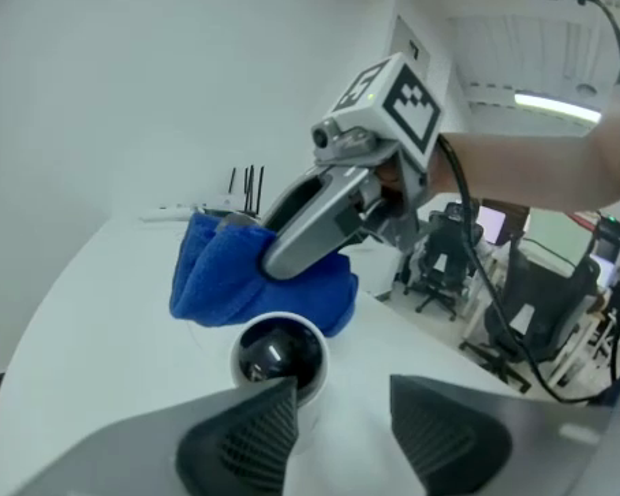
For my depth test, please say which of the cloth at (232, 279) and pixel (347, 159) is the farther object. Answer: pixel (347, 159)
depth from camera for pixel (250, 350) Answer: approximately 11.5 centimetres
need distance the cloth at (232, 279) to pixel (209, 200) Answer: approximately 71.9 centimetres
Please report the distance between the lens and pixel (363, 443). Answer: approximately 13.1 centimetres
